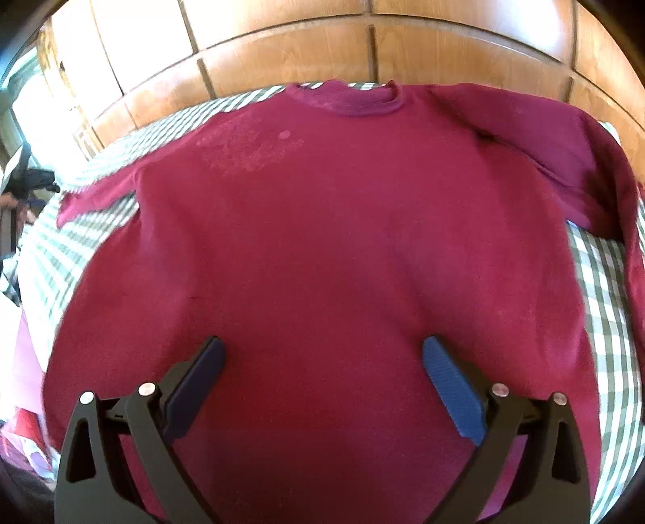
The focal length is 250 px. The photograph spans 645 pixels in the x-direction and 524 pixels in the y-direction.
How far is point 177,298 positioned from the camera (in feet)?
0.424

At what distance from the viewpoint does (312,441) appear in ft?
0.282

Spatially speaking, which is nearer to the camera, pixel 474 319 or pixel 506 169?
pixel 474 319

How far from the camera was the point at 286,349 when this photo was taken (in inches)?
4.27

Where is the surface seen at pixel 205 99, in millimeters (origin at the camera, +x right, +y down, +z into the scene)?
(-292, -429, 470)

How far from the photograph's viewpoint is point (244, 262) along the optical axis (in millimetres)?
135

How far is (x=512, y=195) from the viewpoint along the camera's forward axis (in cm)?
12.9

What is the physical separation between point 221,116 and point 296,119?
0.394 ft

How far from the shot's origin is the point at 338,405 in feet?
0.304

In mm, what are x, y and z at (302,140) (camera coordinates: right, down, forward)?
(-15, -105, 183)

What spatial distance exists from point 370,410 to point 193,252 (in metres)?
0.133

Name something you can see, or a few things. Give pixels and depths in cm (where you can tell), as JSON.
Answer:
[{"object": "dark red sweater", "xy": [323, 242], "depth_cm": 13.4}, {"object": "green-and-white checked bed", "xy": [605, 290]}]

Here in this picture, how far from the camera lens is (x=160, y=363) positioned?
0.109 meters

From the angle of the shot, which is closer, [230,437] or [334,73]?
[230,437]

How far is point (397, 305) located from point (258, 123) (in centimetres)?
21.2

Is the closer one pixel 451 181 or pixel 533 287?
pixel 533 287

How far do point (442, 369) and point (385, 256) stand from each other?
2.48 inches

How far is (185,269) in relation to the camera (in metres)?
0.138
